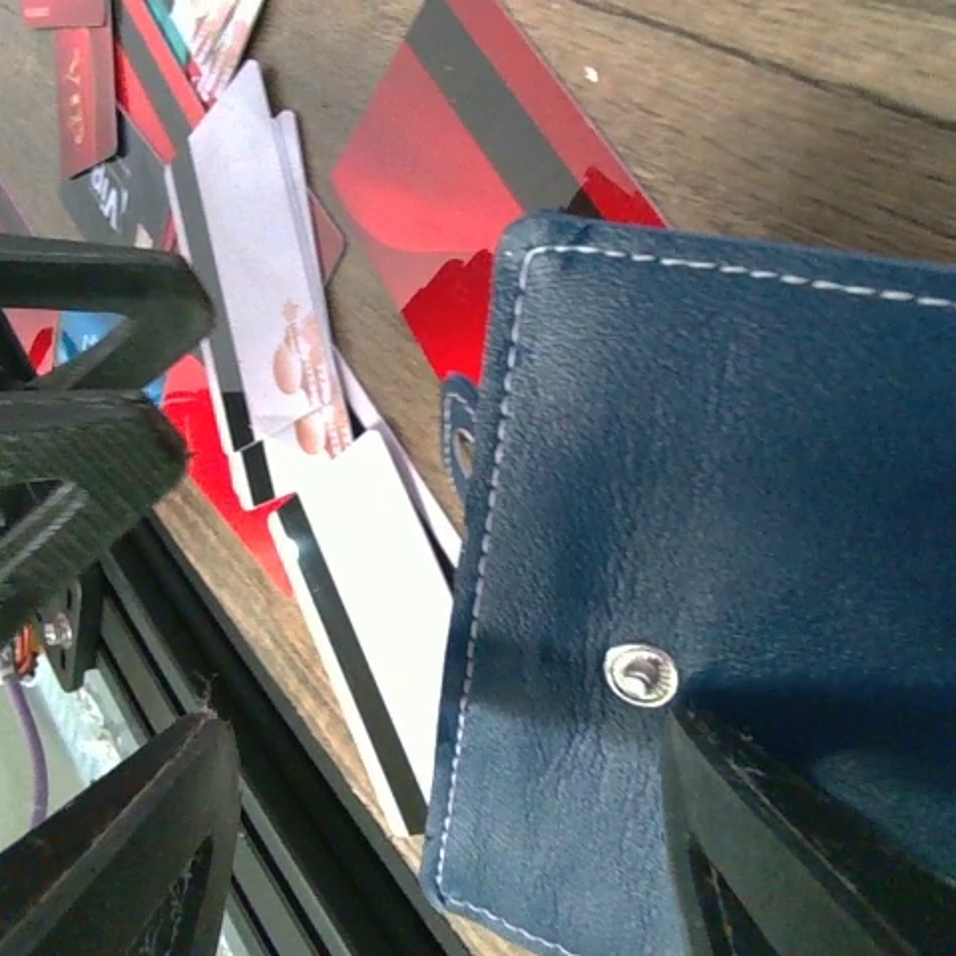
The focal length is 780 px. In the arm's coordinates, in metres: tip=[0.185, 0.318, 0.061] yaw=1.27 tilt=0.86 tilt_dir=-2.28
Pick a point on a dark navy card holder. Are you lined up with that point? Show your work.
Dark navy card holder: at (779, 469)
Spot straight below the gripper: (514, 728)
Gap right in the picture ≈ 0.031 m
Gap up in the picture ≈ 0.037 m
Picture right, in the arm's axes = (cos(yaw), sin(yaw)) = (cos(1.27), sin(1.27)) = (0.296, 0.955)
Picture up, in the arm's axes = (-sin(yaw), cos(yaw)) = (-0.955, 0.296)
Move = gap right × picture right + gap up × picture up = 0.031 × (0.296, 0.955) + 0.037 × (-0.955, 0.296) = (-0.026, 0.041) m
Target = tip + move = (0.185, 0.318) + (-0.026, 0.041) = (0.159, 0.359) m
Length of the move = √((-0.026)² + 0.041²) = 0.049 m
Lined up (within 0.02 m)? 0.049 ≥ 0.02, so no
